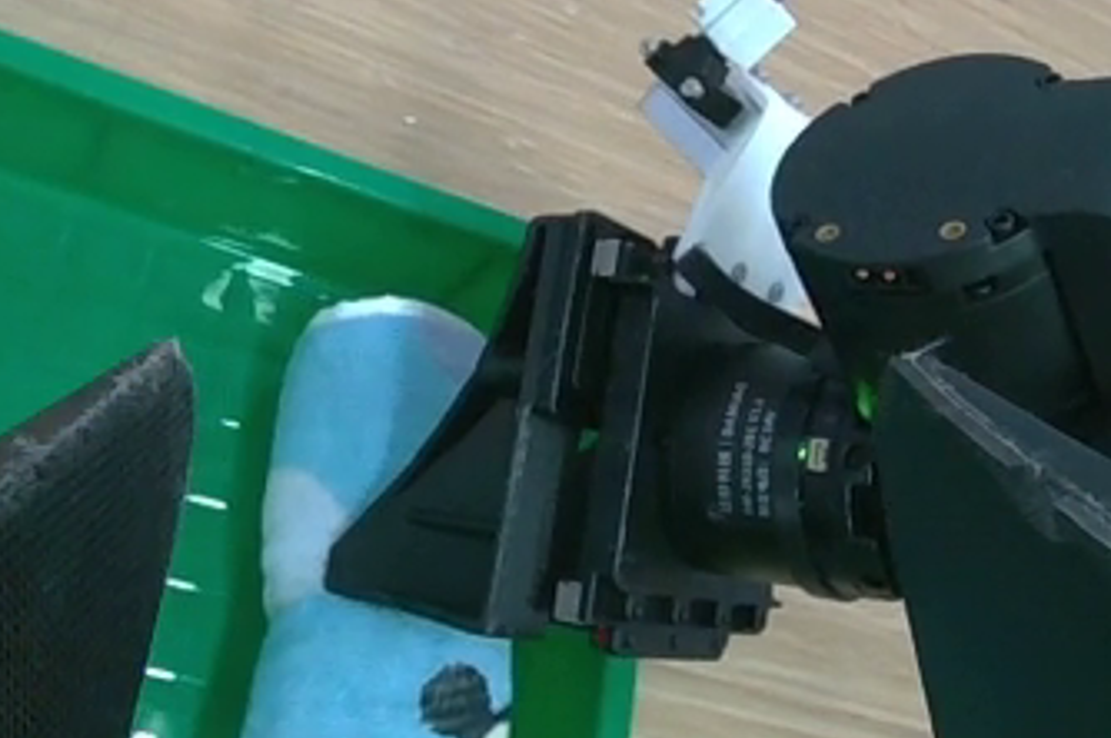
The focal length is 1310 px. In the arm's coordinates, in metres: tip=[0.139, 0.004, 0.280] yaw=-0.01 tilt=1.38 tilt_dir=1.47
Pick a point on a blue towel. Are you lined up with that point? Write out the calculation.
Blue towel: at (377, 736)
Going straight down, the gripper lands at: (134, 700)
Error right in the picture ≈ 0.051 m
Error up in the picture ≈ -0.013 m
Picture right, in the arm's axes = (cos(yaw), sin(yaw)) = (cos(-0.01), sin(-0.01)) = (1.000, -0.010)
Picture up, in the arm's axes = (-sin(yaw), cos(yaw)) = (0.010, 1.000)
Move = error right · picture right + error up · picture up = 0.051 · (1.000, -0.010) + (-0.013) · (0.010, 1.000) = (0.051, -0.014) m
Target = tip + move = (0.139, 0.004) + (0.051, -0.014) = (0.190, -0.010) m
Length of the move = √(0.051² + (-0.014)²) = 0.053 m
Lined up (within 0.02 m)? 0.053 ≥ 0.02, so no
